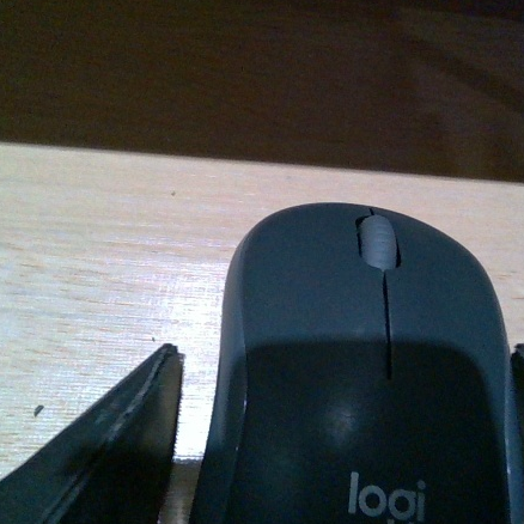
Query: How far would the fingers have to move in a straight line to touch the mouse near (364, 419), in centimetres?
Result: It measures 2.2cm.
